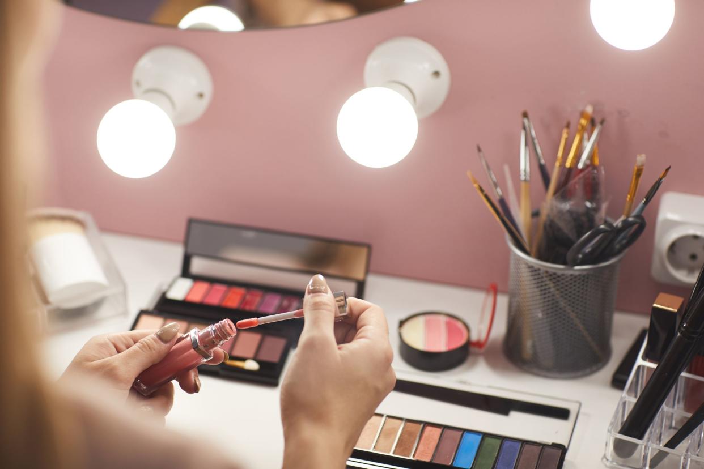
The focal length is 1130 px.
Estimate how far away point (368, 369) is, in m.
0.684
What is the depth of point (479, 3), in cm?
82.2
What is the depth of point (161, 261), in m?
0.980
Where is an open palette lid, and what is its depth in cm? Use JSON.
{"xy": [492, 413], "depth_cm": 81.2}
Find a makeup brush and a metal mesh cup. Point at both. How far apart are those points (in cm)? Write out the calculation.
Makeup brush: at (550, 189), depth ≈ 81.5 cm
Metal mesh cup: at (560, 315), depth ≈ 81.1 cm
Gap in the image plane ≈ 9.1 cm
Depth gap = 81.5 - 81.1 = 0.4 cm
Straight-line distance = √(gap in the image plane² + depth gap²) = √(9.1² + 0.4²) = 9.1 cm
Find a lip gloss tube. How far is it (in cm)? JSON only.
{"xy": [185, 355], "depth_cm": 72.8}
